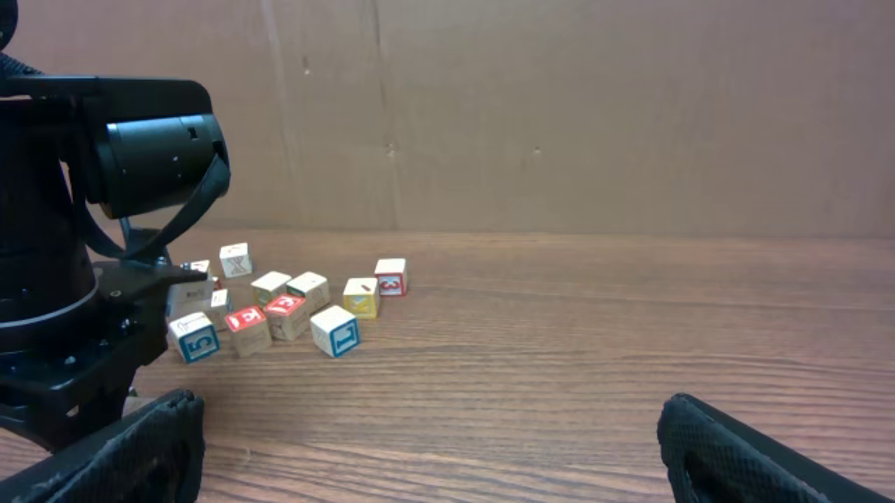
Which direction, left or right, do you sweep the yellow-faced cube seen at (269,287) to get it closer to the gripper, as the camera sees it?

right

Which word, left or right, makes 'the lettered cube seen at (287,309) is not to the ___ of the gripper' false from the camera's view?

left

